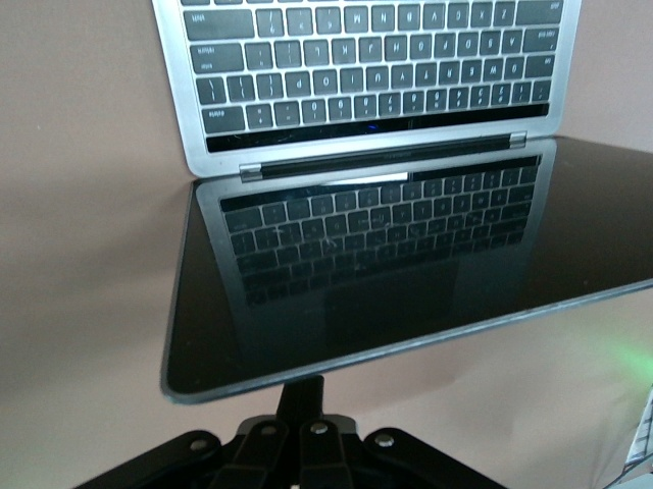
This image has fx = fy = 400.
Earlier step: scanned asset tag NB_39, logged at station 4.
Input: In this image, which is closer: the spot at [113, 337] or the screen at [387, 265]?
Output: the screen at [387, 265]
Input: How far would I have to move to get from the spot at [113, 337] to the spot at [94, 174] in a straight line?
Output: 5 in
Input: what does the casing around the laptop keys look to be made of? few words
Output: silver-grey metal, probably aluminium
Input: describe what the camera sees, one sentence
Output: An open laptop appears upside down against a plain pale surface, its keyboard reflected in the dark screen, with part of a black gripper at the bottom edge.
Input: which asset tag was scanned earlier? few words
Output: NB_39
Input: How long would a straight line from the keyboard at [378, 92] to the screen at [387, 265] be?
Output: 7 in
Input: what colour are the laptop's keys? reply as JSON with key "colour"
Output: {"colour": "black"}
